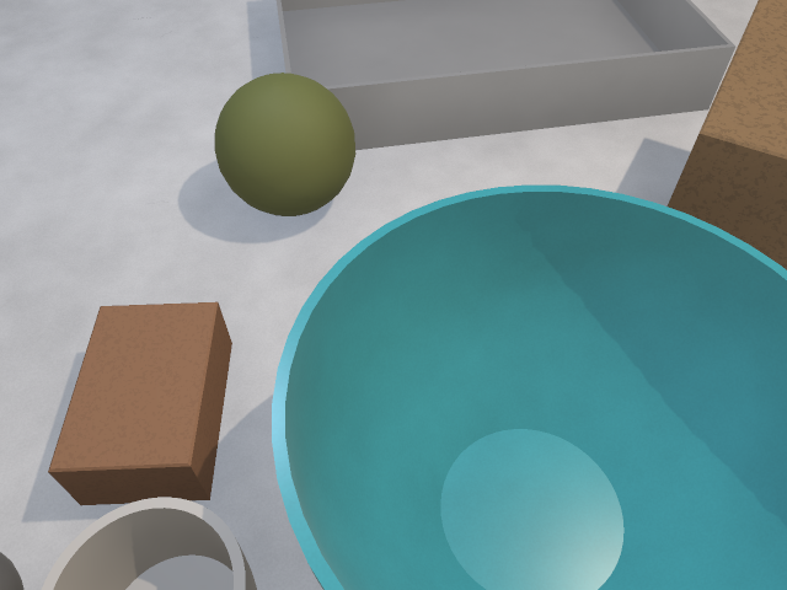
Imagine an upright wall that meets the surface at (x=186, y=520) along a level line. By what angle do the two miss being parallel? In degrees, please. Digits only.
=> 1
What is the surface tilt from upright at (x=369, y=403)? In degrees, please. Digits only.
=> 34
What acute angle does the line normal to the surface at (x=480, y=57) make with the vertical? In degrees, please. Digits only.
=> 0
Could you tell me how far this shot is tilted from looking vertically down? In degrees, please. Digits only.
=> 39
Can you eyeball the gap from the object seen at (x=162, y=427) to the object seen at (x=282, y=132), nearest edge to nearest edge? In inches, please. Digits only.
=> 2.4
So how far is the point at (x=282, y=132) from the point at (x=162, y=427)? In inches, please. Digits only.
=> 5.2
